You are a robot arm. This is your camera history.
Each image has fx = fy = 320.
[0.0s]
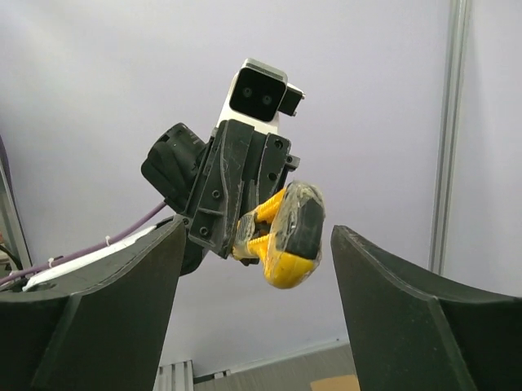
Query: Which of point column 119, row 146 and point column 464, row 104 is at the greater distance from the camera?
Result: Point column 464, row 104
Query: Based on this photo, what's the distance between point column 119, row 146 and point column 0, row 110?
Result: About 220 mm
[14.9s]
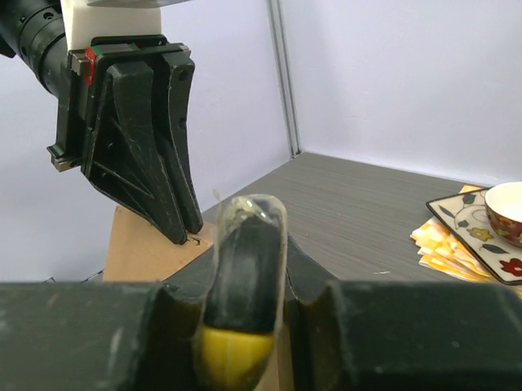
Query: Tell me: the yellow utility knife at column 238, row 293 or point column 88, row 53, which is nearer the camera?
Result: The yellow utility knife at column 238, row 293
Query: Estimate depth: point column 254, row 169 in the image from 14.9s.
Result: About 932 mm
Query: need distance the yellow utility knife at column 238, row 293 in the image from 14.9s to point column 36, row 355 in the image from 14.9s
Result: About 33 mm
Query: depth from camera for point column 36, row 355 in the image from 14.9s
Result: About 30 mm
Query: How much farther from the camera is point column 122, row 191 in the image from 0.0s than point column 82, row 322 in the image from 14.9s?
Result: 658 mm
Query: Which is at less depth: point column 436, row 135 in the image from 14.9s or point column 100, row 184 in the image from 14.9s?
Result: Point column 100, row 184 in the image from 14.9s
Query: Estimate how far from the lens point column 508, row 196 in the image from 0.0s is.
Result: About 713 mm
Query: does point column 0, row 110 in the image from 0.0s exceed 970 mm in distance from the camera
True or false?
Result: False
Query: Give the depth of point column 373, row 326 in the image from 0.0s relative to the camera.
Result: About 97 mm
